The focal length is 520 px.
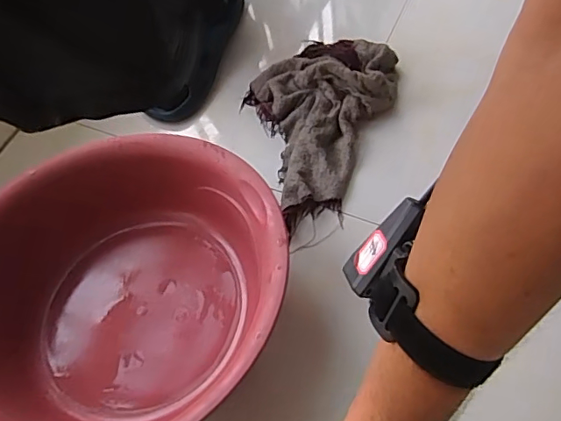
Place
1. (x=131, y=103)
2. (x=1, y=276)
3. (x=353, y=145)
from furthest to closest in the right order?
(x=353, y=145) → (x=1, y=276) → (x=131, y=103)

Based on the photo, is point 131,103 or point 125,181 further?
point 125,181

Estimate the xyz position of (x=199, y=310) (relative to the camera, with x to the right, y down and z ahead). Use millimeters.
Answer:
(-96, 121, 649)

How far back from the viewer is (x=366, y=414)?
0.285 metres

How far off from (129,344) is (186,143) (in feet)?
0.827

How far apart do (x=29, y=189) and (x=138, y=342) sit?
0.222m

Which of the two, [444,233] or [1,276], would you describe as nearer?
[444,233]

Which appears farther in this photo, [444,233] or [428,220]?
[428,220]

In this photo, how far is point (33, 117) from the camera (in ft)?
1.077

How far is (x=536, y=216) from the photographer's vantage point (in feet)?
0.636

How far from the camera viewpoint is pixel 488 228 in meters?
0.210

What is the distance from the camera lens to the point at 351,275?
0.330 metres

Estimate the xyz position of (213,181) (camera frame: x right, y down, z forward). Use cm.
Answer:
(-8.0, -3.6, 64.7)

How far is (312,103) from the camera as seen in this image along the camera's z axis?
0.739m

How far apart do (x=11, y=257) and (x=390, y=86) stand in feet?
1.753

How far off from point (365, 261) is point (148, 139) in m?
0.404

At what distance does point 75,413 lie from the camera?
57.3 cm

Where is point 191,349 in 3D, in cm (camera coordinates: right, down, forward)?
(-10.2, 16.4, 62.8)

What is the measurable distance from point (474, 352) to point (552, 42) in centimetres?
14.3

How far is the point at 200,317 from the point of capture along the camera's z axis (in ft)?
2.115

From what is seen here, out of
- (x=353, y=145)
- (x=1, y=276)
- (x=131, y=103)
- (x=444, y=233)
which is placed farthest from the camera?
(x=353, y=145)

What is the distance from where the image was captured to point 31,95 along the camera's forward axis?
1.022 feet

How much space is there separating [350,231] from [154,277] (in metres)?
0.257
